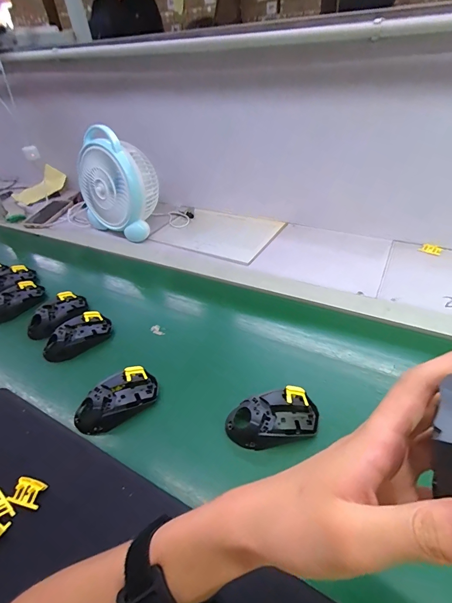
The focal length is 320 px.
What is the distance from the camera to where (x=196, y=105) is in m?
1.114

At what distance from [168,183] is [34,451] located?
1.152 metres

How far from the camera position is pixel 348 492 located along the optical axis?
0.156 metres

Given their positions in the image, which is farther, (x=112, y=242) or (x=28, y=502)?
(x=112, y=242)

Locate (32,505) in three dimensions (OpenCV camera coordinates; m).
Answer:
(-0.218, 0.231, 0.366)

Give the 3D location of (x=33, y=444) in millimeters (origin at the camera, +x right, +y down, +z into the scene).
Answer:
(-251, 186, 422)

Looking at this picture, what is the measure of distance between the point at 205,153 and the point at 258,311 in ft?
2.900

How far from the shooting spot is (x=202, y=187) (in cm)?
136.0

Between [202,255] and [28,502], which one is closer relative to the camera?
[28,502]

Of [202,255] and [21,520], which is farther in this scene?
[202,255]

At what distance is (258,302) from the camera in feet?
2.044

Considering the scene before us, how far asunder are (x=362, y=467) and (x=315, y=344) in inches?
15.08

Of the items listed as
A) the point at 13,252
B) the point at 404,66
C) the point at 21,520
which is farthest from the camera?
the point at 13,252

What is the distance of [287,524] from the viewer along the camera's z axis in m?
0.163

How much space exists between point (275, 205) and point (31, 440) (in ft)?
3.791

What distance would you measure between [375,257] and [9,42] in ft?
4.297

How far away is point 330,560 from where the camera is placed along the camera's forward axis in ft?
0.471

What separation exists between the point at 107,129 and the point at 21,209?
1.489ft

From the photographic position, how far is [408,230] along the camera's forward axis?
85.6 cm

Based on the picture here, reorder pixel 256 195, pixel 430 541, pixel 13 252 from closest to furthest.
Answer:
1. pixel 430 541
2. pixel 13 252
3. pixel 256 195

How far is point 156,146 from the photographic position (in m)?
1.214

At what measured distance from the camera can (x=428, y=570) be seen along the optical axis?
0.323 metres

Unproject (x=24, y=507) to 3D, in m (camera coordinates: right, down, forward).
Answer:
(-0.227, 0.232, 0.365)
